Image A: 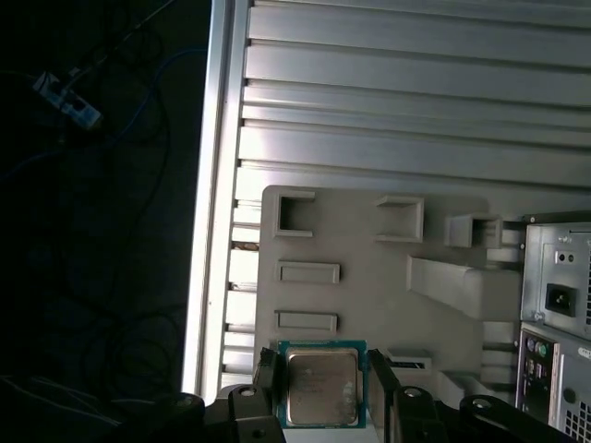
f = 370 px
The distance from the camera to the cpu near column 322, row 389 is 15.1 cm.
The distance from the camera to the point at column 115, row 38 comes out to 120.3 cm.
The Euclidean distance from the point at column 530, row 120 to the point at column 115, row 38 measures 129.3 cm.
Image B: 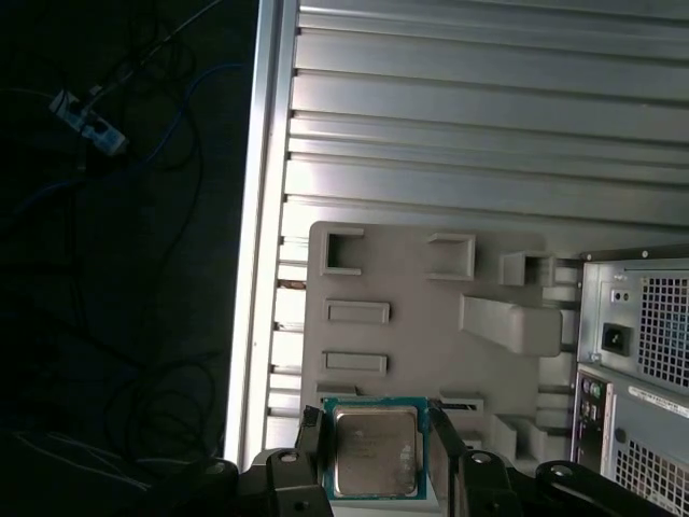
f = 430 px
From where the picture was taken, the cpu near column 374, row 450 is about 15.0 cm away.
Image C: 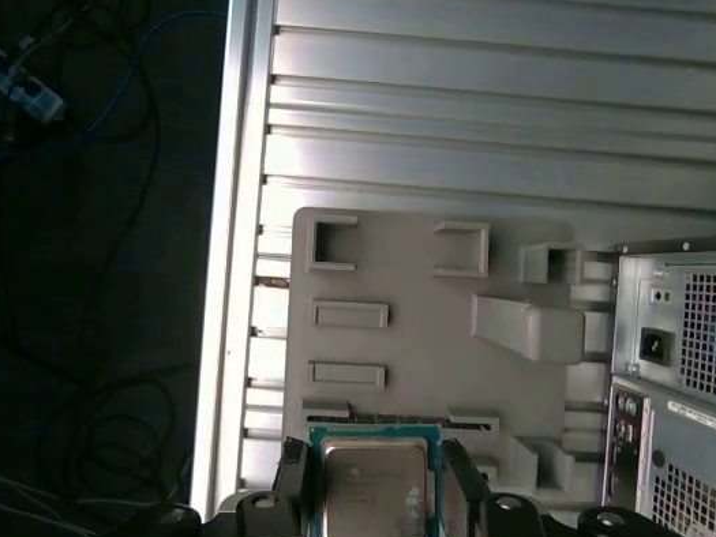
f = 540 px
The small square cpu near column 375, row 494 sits 15.1 cm from the camera.
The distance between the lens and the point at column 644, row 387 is 38.3 cm.
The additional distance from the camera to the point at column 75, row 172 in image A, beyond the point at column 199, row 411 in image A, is 108.0 cm.
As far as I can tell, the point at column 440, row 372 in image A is 34.4 cm from the camera.
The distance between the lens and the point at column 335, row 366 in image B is 38.1 cm.
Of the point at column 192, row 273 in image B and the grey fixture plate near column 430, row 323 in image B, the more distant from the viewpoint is the point at column 192, row 273 in image B.
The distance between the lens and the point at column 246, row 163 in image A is 35.8 cm.
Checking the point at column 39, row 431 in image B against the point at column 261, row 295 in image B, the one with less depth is the point at column 261, row 295 in image B.
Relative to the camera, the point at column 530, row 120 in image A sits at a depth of 35.7 cm.
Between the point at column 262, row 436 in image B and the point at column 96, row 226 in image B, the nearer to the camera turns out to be the point at column 262, row 436 in image B.
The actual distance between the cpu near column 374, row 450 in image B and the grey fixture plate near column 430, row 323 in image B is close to 24.8 cm.
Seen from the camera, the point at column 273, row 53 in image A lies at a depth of 35.9 cm.
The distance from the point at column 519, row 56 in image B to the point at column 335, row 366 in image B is 33.9 cm.
